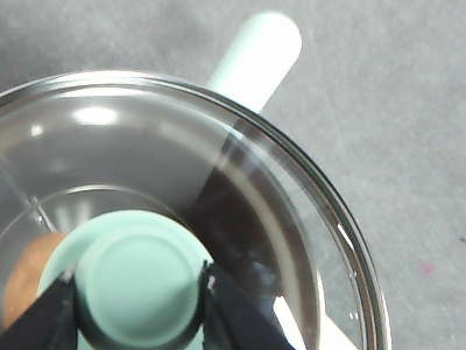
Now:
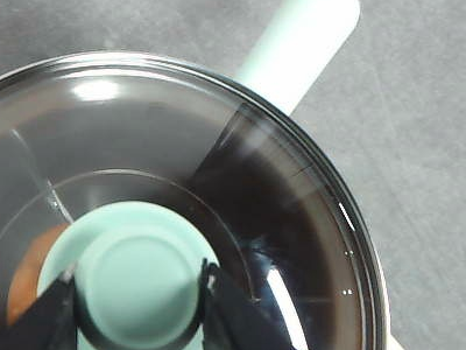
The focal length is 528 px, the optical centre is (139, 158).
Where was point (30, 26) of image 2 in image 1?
[13, 56]
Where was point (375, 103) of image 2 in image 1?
[327, 124]
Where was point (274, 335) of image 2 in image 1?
on the gripper
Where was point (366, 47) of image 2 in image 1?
[318, 74]
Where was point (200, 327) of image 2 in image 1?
on the gripper
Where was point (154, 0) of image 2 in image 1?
[127, 32]
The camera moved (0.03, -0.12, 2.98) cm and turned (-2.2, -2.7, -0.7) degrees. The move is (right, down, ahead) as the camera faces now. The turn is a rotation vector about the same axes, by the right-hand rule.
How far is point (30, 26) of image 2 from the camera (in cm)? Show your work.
Match in image 1: (13, 56)
Lens distortion: small
With the camera's turn undone = (13, 56) rotated by (2.2, 2.7, 0.7) degrees = (39, 35)
Parallax in x = 39 - 30 = 9 px, too small to triangulate
Depth ~ 34.0 cm
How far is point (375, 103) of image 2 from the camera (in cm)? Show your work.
Match in image 1: (327, 124)
Lens distortion: small
With the camera's turn undone = (327, 124) rotated by (2.2, 2.7, 0.7) degrees = (357, 105)
Parallax in x = 357 - 375 = -18 px
Pixels from centre = 357 - 139 = 218 px
Depth = (focal length * move right - pixels from centre * move ahead) / parallax = (528 * 0.03 - 218 * 2.98) / (-18) = (15.84 - 649.64) / (-18) = -633.8 / (-18) = 35.2 cm
